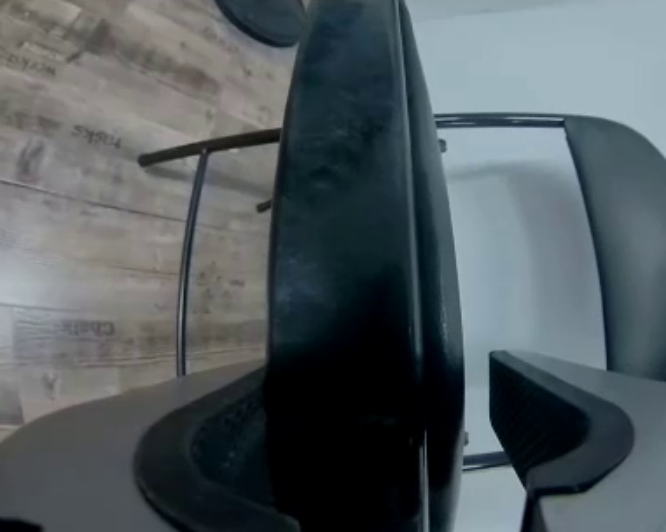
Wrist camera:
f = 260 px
Question: Camera distance of the surface at (x=208, y=121)? Round it. Tell me briefly.
Answer: Roughly 59 cm.

Question: How far is the surface at (x=334, y=242) from me, looking through this camera? Round it. Tell me briefly.
Answer: Maybe 10 cm.

Question: Between the surface at (x=305, y=347) and the surface at (x=166, y=100), what's the distance? Round it. Tell me briefly.
Answer: Around 68 cm.

Question: Work out how far the surface at (x=425, y=21) is from the camera's viewpoint. Round it. Tell me briefly.
Answer: Approximately 59 cm.

Question: The surface at (x=352, y=286) further away than the surface at (x=166, y=100)? Yes or no?
Answer: no

Question: Estimate the distance from the camera to the surface at (x=327, y=268). Round it. Tell me briefly.
Answer: The surface at (x=327, y=268) sits about 10 cm away.

